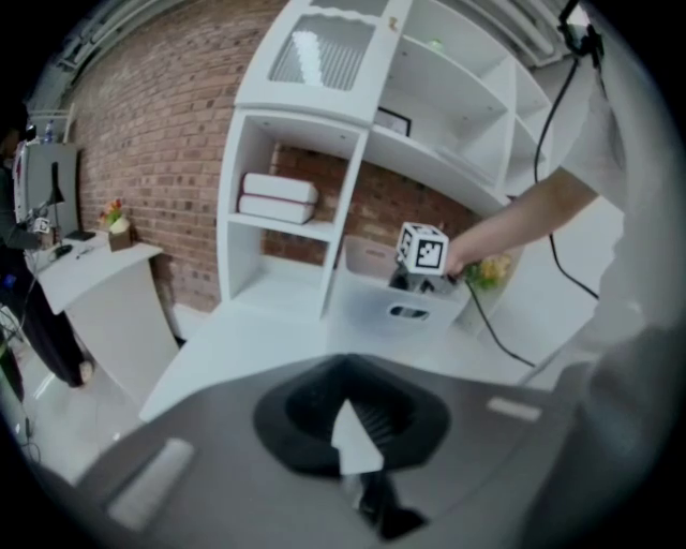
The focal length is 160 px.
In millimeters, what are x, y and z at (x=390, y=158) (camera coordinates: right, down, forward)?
(135, -344, 403)

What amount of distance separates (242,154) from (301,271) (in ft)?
1.466

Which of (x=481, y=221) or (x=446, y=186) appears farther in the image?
(x=481, y=221)

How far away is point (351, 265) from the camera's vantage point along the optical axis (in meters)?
0.606

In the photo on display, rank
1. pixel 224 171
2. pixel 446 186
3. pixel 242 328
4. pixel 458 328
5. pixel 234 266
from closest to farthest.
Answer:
pixel 224 171
pixel 242 328
pixel 234 266
pixel 446 186
pixel 458 328

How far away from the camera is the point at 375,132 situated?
0.275 metres

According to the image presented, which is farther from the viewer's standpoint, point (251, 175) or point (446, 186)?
point (446, 186)

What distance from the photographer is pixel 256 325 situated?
0.384 m

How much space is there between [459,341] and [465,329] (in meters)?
0.145

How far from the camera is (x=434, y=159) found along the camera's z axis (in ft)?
1.004

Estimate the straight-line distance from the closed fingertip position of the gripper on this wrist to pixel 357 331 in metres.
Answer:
0.182

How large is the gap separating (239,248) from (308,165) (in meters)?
0.400

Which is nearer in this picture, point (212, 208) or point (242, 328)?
point (242, 328)

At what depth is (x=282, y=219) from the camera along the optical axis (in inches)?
14.59

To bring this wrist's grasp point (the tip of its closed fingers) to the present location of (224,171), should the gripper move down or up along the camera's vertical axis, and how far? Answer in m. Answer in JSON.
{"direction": "up", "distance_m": 0.286}

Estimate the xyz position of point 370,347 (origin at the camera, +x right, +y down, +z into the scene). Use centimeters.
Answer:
(5.1, 14.5, 30.4)

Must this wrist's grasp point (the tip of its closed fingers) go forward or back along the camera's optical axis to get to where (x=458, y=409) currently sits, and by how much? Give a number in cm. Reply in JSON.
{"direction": "back", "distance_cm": 7.3}

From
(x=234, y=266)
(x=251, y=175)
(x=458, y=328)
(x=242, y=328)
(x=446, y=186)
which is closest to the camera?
(x=251, y=175)

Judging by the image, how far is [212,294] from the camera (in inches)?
29.70

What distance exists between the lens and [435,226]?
2.227 feet

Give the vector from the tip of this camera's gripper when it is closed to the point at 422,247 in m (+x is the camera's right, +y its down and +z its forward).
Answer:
(0.124, -0.101, 0.146)

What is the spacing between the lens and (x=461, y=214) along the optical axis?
657 millimetres

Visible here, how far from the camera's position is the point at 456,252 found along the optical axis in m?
0.277

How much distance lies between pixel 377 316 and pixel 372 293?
0.163ft

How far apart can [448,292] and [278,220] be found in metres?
0.431

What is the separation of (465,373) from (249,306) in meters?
0.694

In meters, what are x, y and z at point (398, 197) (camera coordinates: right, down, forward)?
(0.223, -0.324, 0.616)
